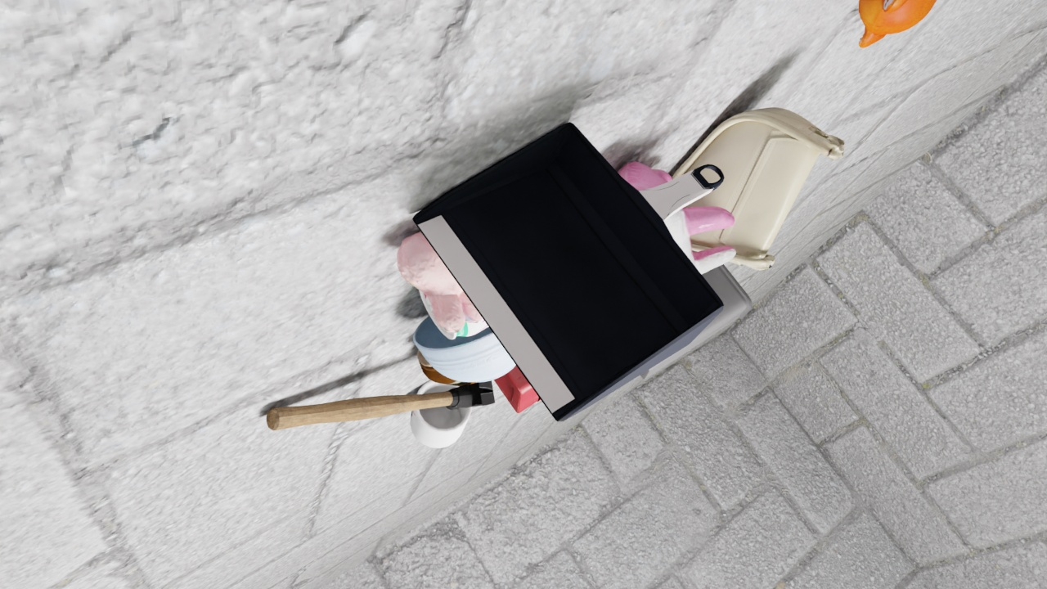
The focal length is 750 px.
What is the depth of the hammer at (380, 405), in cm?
96.8
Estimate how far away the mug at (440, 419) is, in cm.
123.5
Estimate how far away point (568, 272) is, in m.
0.658
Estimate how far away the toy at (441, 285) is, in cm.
73.6
